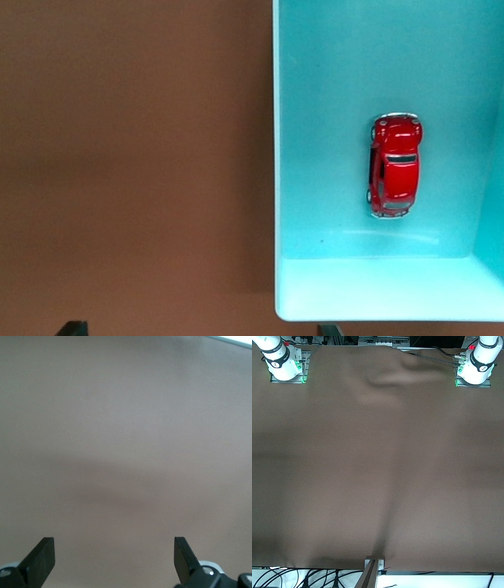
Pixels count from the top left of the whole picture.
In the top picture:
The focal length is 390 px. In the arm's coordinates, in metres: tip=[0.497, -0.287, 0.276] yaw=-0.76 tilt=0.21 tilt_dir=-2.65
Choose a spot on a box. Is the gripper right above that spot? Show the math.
Box: pixel (310, 294)
Spot straight below the gripper: (236, 164)
Error right in the image ≈ 0.079 m
Error up in the image ≈ -0.122 m
Image right, in the arm's axes = (cos(yaw), sin(yaw)) = (cos(-0.76), sin(-0.76)) = (0.725, -0.689)
Image up, in the arm's axes = (-sin(yaw), cos(yaw)) = (0.689, 0.725)
Move = error right × image right + error up × image up = 0.079 × (0.725, -0.689) + (-0.122) × (0.689, 0.725) = (-0.027, -0.143) m
Goal = tip + move = (0.497, -0.287) + (-0.027, -0.143) = (0.470, -0.430) m
Distance to move = √((-0.027)² + (-0.143)²) = 0.146 m
Lined up (within 0.02 m)? 0.146 ≥ 0.02, so no
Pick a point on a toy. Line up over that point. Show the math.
Toy: pixel (395, 164)
Spot straight below the gripper: (236, 164)
Error right in the image ≈ 0.159 m
Error up in the image ≈ 0.009 m
Image right, in the arm's axes = (cos(yaw), sin(yaw)) = (cos(-0.76), sin(-0.76)) = (0.725, -0.689)
Image up, in the arm's axes = (-sin(yaw), cos(yaw)) = (0.689, 0.725)
Move = error right × image right + error up × image up = 0.159 × (0.725, -0.689) + 0.009 × (0.689, 0.725) = (0.121, -0.103) m
Goal = tip + move = (0.497, -0.287) + (0.121, -0.103) = (0.618, -0.390) m
Distance to move = √(0.121² + (-0.103)²) = 0.159 m
Lined up to begin with (within 0.02 m)? 0.159 ≥ 0.02, so no
